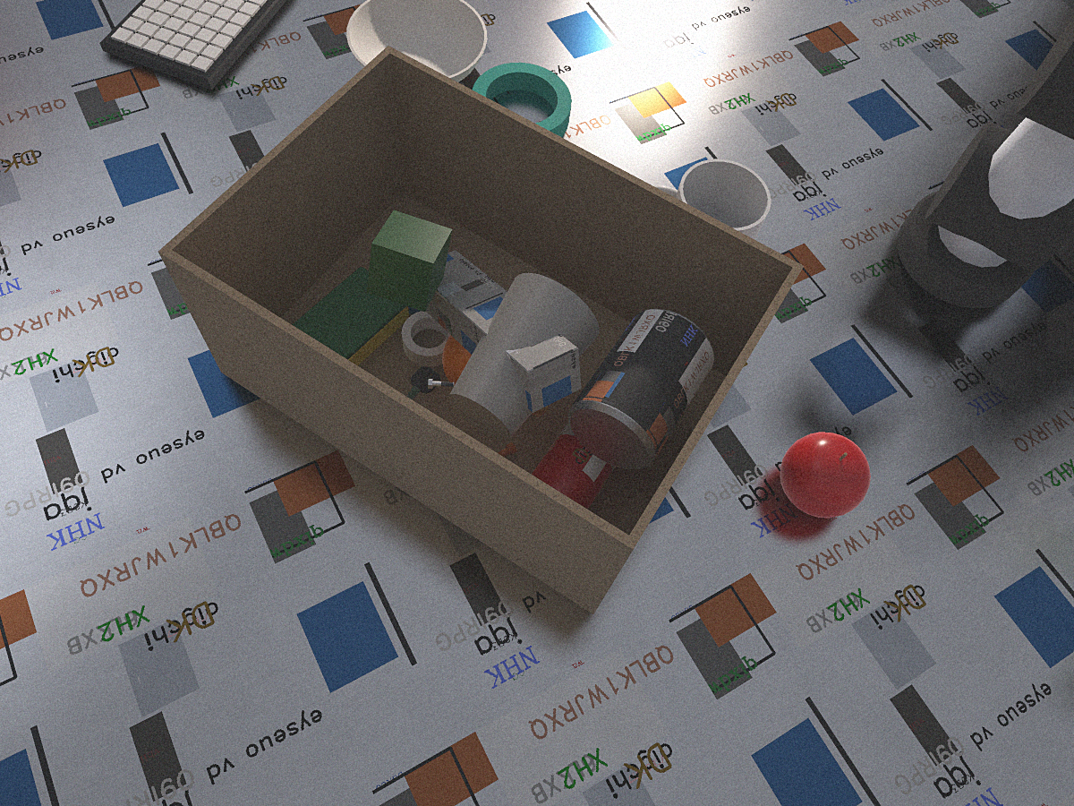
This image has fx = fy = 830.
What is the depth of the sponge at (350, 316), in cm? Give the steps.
True size ≈ 6.4 cm
Endpoints: (329, 293), (378, 346)
Apparent size = √((378 − 329)² + (346 − 293)²) = 72 px
Distance from the camera = focal length × true size / apparent size = 830 × 6.4 / 72 = 73.8 cm
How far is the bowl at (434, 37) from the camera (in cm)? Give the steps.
True size ≈ 14.7 cm
Endpoints: (348, 24), (485, 45)
Apparent size = √((485 − 348)² + (45 − 24)²) = 139 px
Distance from the camera = focal length × true size / apparent size = 830 × 14.7 / 139 = 87.8 cm
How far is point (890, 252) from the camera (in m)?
0.846
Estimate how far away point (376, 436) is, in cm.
61.4
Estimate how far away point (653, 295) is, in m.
0.727
